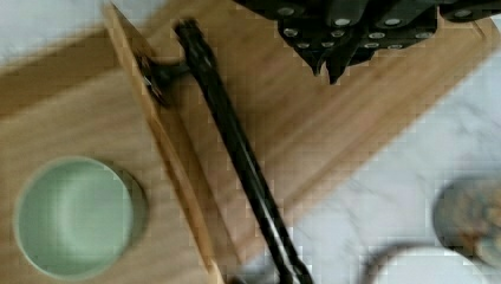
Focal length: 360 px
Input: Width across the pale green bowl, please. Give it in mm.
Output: 112
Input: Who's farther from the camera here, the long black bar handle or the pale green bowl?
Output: pale green bowl
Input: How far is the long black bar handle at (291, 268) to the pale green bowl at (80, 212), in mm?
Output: 229
